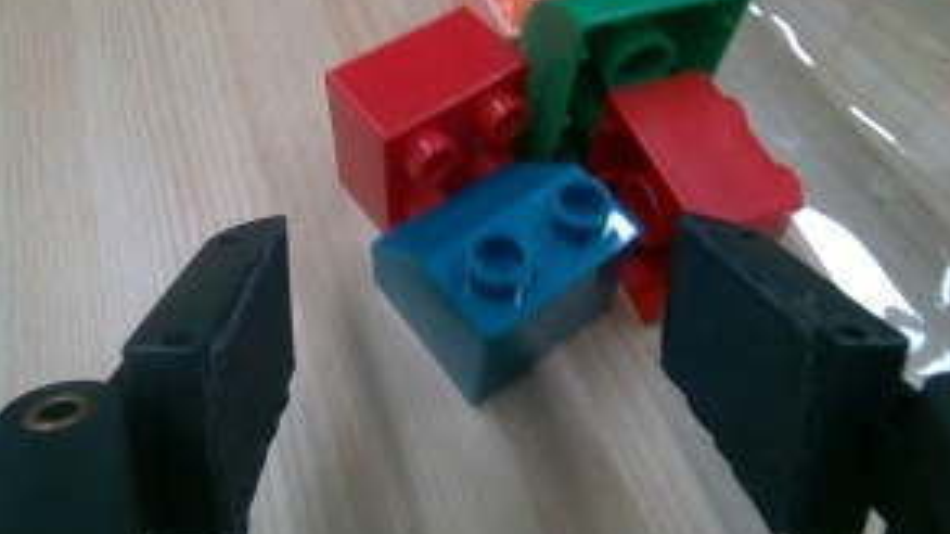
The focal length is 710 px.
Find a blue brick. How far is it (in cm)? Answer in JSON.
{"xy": [496, 271], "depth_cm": 10.6}
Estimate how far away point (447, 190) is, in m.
0.13
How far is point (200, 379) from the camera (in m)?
0.07
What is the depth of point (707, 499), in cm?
11.5
